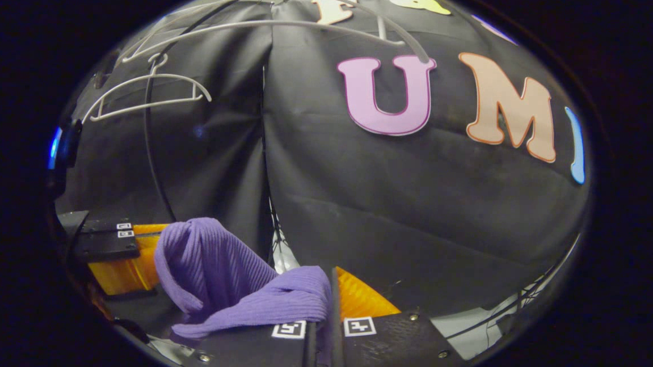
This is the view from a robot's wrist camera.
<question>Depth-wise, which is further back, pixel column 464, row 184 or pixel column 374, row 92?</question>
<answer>pixel column 374, row 92</answer>
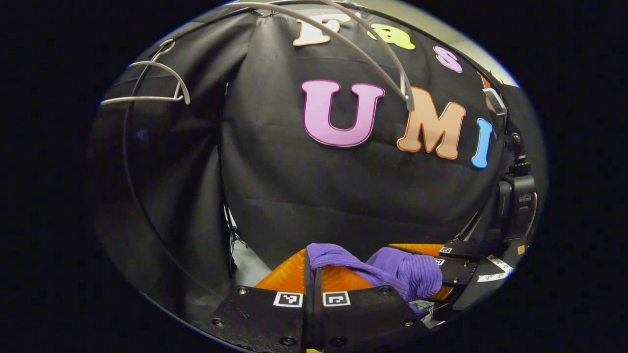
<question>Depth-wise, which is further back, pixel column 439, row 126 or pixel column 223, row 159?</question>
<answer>pixel column 223, row 159</answer>
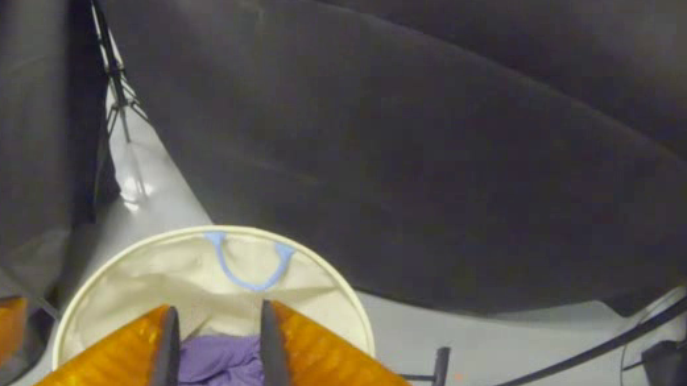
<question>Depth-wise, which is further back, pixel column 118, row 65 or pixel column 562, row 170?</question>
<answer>pixel column 118, row 65</answer>
